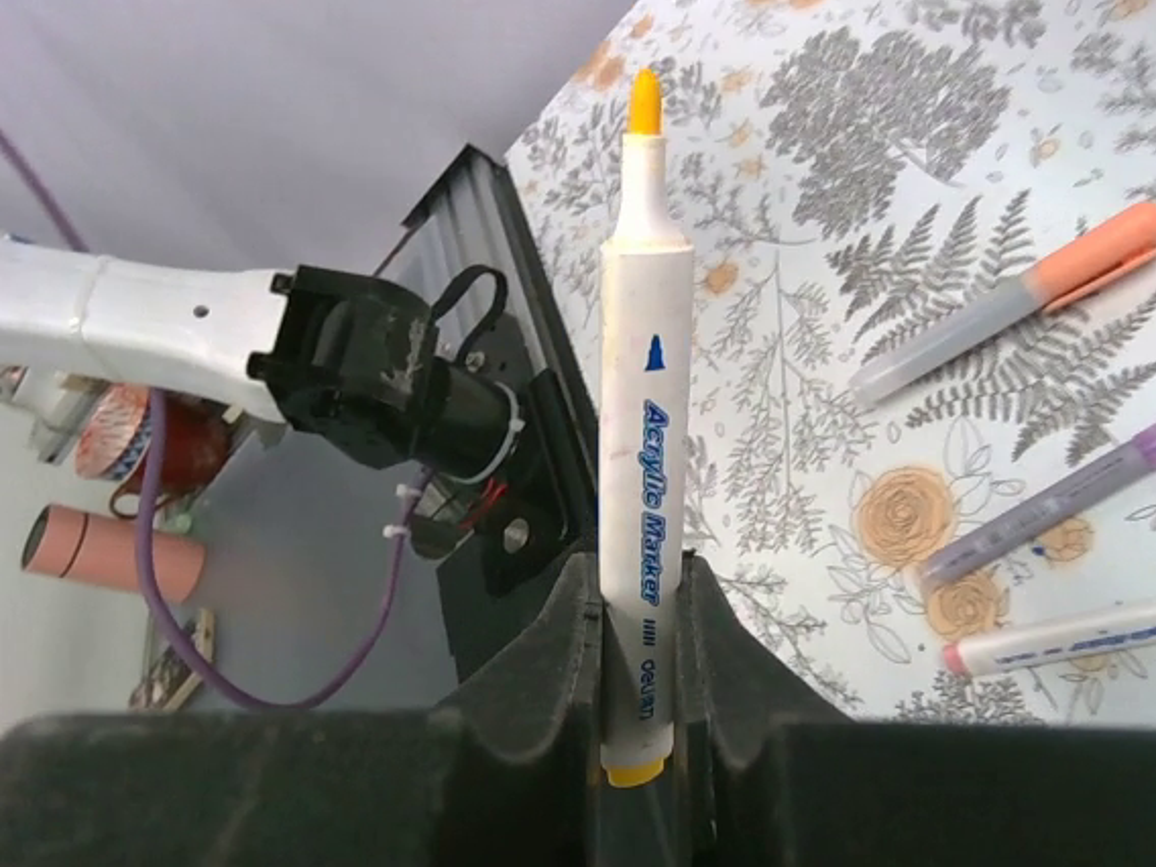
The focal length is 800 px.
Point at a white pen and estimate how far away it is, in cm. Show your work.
Pixel: (648, 279)
Edge pixels: (599, 427), (684, 429)
Size in the image = √((684 − 599)² + (429 − 427)²) = 85 px
True size ≈ 1.2 cm
Depth = focal length × true size ÷ size in the image = 800 × 1.2 ÷ 85 = 11.3 cm
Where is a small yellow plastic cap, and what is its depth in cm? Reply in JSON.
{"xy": [644, 106], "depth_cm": 10.6}
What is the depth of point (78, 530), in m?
0.70
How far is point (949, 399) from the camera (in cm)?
30.9
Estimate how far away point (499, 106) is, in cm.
65.0
